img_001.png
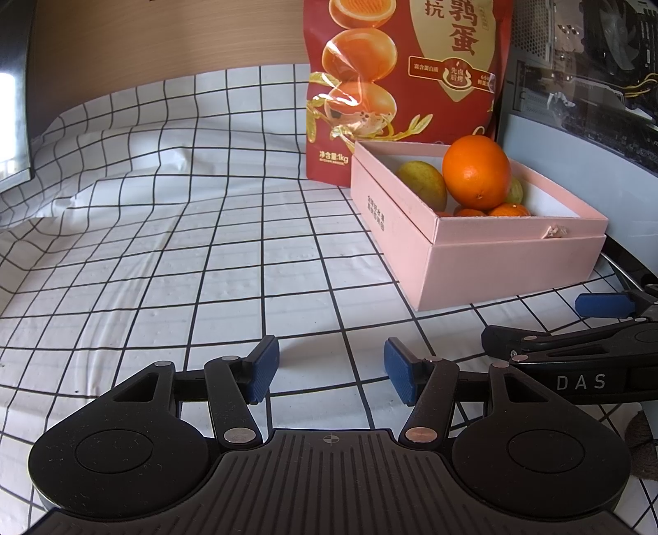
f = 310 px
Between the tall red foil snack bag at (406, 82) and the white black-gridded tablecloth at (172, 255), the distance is 31.1 cm.
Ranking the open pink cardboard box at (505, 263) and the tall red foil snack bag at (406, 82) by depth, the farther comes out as the tall red foil snack bag.
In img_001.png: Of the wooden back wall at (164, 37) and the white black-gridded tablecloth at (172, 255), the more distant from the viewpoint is the wooden back wall.
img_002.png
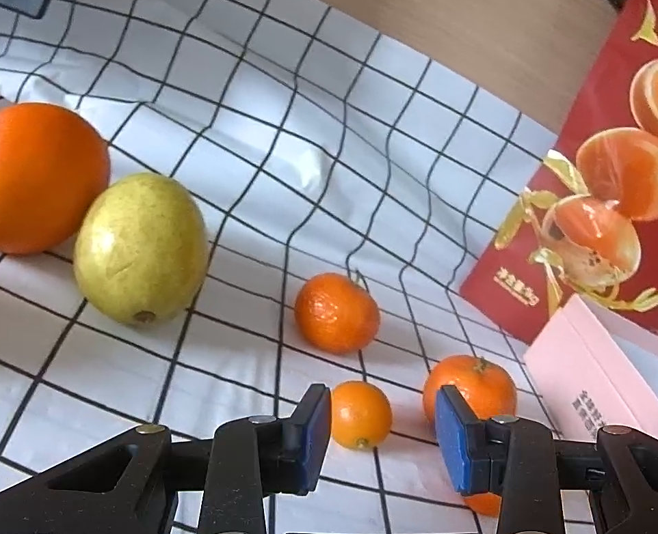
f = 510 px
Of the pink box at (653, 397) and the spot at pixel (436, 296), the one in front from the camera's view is the pink box at (653, 397).
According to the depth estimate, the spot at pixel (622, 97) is 33.9 cm from the camera.
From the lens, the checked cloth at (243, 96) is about 35.1 cm away.
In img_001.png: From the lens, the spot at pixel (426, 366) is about 9.6 cm away.
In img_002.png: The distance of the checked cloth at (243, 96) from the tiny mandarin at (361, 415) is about 24.5 cm.
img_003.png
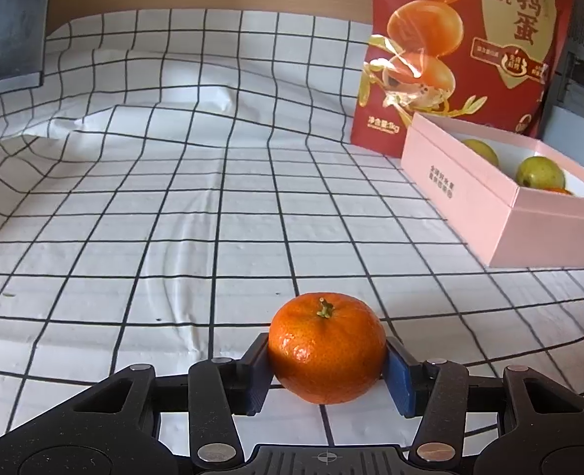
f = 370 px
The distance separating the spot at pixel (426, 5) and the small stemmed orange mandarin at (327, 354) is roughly 41.3 cm.
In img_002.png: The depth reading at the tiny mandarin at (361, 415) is 20.6 cm.
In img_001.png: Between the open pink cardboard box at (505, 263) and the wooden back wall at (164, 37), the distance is 50.1 cm.
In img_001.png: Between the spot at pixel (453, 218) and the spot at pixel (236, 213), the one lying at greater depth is the spot at pixel (236, 213).
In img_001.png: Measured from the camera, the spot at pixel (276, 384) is 15.4 cm away.
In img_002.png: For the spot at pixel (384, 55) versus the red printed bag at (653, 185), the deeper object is the spot at pixel (384, 55).
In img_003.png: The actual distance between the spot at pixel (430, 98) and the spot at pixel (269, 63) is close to 21.5 cm.
